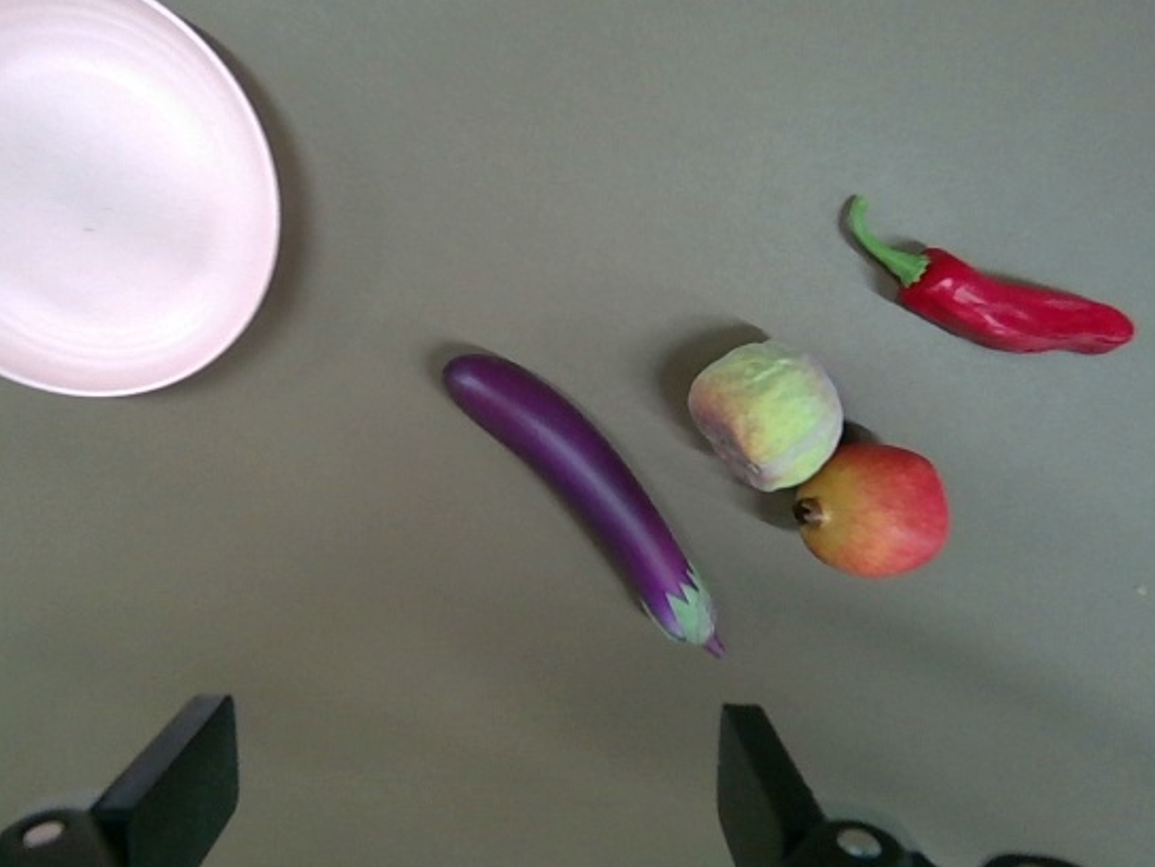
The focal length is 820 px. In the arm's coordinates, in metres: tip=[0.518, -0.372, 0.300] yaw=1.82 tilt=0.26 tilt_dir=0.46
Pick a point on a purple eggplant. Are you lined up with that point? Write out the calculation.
Purple eggplant: at (520, 410)
Going straight down, the gripper lands at: (477, 385)
Gap right in the image ≈ 0.020 m
Gap up in the image ≈ -0.013 m
Image right, in the arm's axes = (cos(yaw), sin(yaw)) = (cos(1.82), sin(1.82)) = (-0.247, 0.969)
Image up, in the arm's axes = (-sin(yaw), cos(yaw)) = (-0.969, -0.247)
Move = gap right · image right + gap up · image up = 0.020 · (-0.247, 0.969) + (-0.013) · (-0.969, -0.247) = (0.008, 0.023) m
Goal = tip + move = (0.518, -0.372) + (0.008, 0.023) = (0.526, -0.349) m
Distance to move = √(0.008² + 0.023²) = 0.024 m
Lined up (within 0.02 m)? 0.024 ≥ 0.02, so no
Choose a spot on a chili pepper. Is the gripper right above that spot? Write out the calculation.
Chili pepper: at (973, 304)
Going straight down, the gripper lands at: (477, 385)
Gap right in the image ≈ 0.255 m
Gap up in the image ≈ 0.033 m
Image right, in the arm's axes = (cos(yaw), sin(yaw)) = (cos(1.82), sin(1.82)) = (-0.247, 0.969)
Image up, in the arm's axes = (-sin(yaw), cos(yaw)) = (-0.969, -0.247)
Move = gap right · image right + gap up · image up = 0.255 · (-0.247, 0.969) + 0.033 · (-0.969, -0.247) = (-0.095, 0.239) m
Goal = tip + move = (0.518, -0.372) + (-0.095, 0.239) = (0.423, -0.133) m
Distance to move = √((-0.095)² + 0.239²) = 0.257 m
Lined up (within 0.02 m)? 0.257 ≥ 0.02, so no
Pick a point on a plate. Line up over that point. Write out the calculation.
Plate: at (64, 187)
Going straight down, the gripper lands at: (477, 385)
Gap right in the image ≈ -0.195 m
Gap up in the image ≈ 0.100 m
Image right, in the arm's axes = (cos(yaw), sin(yaw)) = (cos(1.82), sin(1.82)) = (-0.247, 0.969)
Image up, in the arm's axes = (-sin(yaw), cos(yaw)) = (-0.969, -0.247)
Move = gap right · image right + gap up · image up = -0.195 · (-0.247, 0.969) + 0.100 · (-0.969, -0.247) = (-0.049, -0.214) m
Goal = tip + move = (0.518, -0.372) + (-0.049, -0.214) = (0.469, -0.586) m
Distance to move = √((-0.049)² + (-0.214)²) = 0.220 m
Already lined up (within 0.02 m)? 0.220 ≥ 0.02, so no
